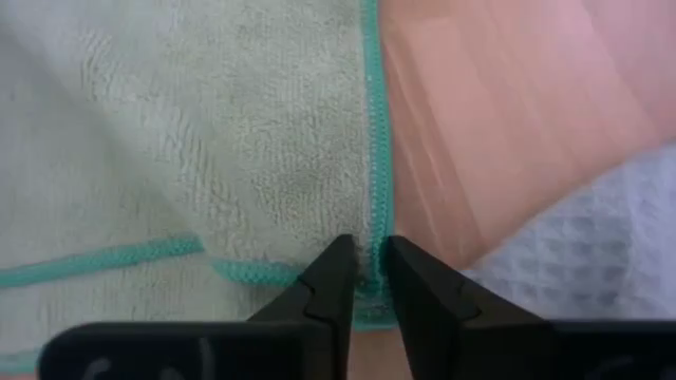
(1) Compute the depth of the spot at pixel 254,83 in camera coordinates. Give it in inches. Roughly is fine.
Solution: 5 inches
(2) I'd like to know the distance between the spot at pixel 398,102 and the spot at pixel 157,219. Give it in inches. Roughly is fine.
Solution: 4 inches
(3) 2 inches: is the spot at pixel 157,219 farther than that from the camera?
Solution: yes
